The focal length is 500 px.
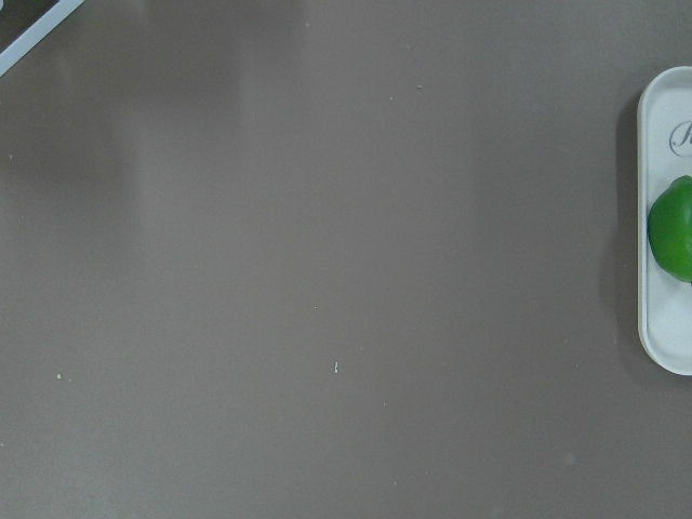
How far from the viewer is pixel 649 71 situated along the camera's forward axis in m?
0.369

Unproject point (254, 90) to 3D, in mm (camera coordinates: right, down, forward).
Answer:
(-64, -120, 350)

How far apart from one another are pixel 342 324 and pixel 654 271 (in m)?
0.229

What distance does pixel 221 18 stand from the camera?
349mm

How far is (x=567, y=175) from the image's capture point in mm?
363

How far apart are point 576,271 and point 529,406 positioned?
0.102 metres

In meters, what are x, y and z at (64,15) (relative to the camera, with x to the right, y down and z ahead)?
(-0.193, -0.169, 0.341)

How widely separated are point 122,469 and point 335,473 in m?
0.143

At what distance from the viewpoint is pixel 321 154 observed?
352mm

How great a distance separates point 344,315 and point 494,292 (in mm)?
108

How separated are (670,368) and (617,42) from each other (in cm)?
23.8

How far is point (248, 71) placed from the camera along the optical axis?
1.147 ft

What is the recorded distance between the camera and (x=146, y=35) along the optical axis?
1.133 feet

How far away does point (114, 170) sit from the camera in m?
0.342

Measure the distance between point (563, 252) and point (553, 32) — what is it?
160 mm

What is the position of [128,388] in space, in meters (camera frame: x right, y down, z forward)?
(-0.147, 0.085, 0.339)

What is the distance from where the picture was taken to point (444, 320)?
1.163 ft

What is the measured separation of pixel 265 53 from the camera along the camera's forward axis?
0.351 metres
